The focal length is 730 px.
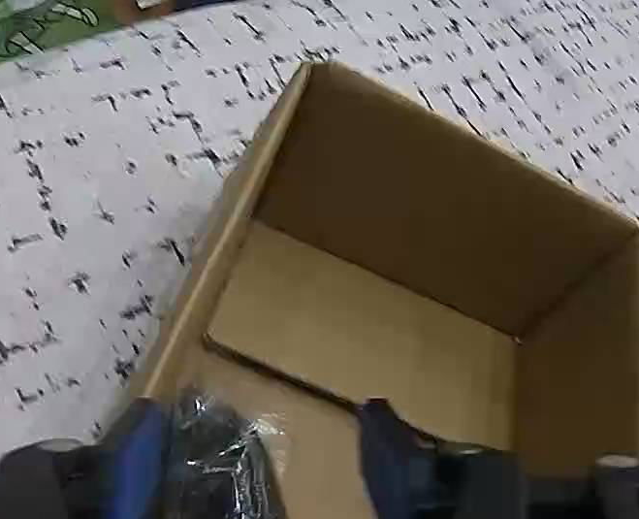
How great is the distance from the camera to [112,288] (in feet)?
0.920

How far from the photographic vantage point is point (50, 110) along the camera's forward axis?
0.306m

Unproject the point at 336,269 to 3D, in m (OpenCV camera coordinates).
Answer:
(0.008, 0.004, 0.326)

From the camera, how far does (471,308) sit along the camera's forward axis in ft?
1.086

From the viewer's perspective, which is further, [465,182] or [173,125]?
[173,125]

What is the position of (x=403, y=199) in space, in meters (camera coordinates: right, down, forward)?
(0.035, -0.025, 0.298)

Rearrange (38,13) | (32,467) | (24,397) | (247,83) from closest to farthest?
(32,467), (24,397), (247,83), (38,13)

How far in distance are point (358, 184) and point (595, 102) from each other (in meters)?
0.277

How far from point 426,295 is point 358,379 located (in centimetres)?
5.8

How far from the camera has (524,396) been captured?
31.4cm

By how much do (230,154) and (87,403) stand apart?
0.141 m

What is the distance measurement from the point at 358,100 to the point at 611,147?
0.911 feet

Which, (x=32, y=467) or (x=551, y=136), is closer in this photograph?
(x=32, y=467)

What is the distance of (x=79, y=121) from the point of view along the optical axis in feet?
1.020

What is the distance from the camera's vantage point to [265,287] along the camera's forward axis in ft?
1.011

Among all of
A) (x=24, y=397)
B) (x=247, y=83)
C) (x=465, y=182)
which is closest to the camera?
(x=24, y=397)

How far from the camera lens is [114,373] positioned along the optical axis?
0.865ft

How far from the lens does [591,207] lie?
0.272 meters

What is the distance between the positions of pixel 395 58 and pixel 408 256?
165mm

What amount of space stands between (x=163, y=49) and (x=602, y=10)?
443 mm

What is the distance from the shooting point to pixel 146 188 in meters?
0.310

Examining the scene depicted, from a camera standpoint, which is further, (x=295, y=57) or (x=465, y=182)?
(x=295, y=57)

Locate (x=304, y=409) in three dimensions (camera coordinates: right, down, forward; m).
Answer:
(-0.005, 0.060, 0.284)
